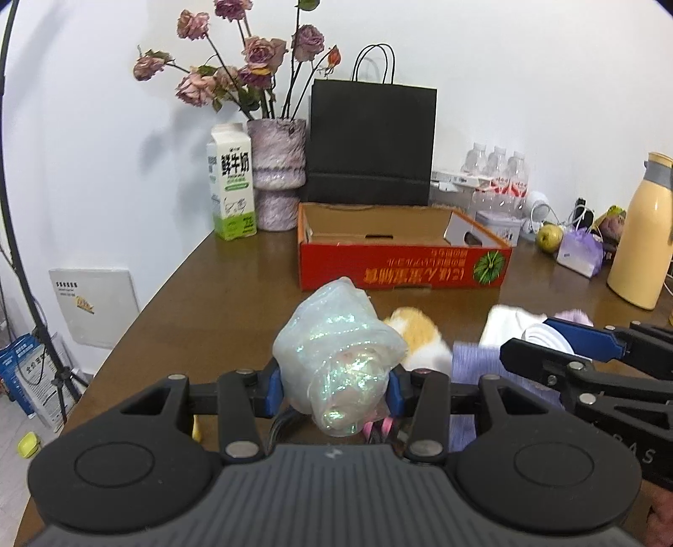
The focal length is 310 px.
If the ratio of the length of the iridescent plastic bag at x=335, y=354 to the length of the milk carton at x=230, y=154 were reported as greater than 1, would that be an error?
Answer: Yes
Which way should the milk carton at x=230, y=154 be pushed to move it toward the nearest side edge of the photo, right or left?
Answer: Left
